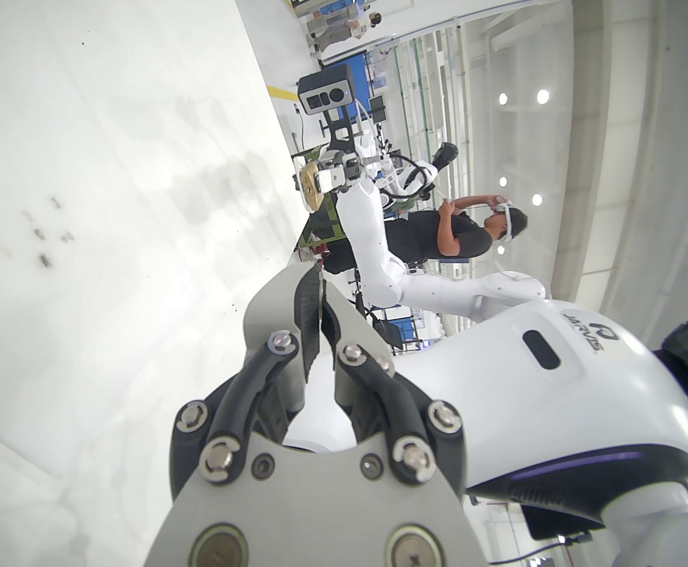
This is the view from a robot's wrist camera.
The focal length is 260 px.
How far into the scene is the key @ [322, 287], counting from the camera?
Approx. 12.5 centimetres
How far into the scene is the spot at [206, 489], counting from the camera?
Approx. 5.4 centimetres
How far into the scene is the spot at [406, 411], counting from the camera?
Approx. 7.0 centimetres
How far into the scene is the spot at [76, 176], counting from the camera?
Approx. 19.3 centimetres
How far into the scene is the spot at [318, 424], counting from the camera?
Approx. 38.5 centimetres
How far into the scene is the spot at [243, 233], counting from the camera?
Approx. 42.9 centimetres
